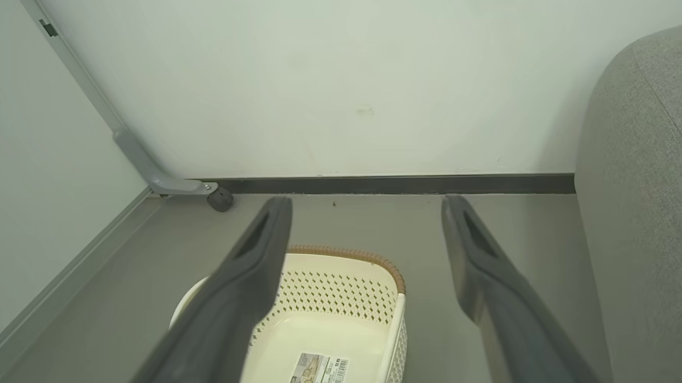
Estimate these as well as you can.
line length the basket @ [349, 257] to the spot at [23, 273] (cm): 69
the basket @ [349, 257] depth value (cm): 54
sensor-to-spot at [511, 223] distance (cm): 67
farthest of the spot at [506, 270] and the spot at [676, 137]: spot at [676, 137]
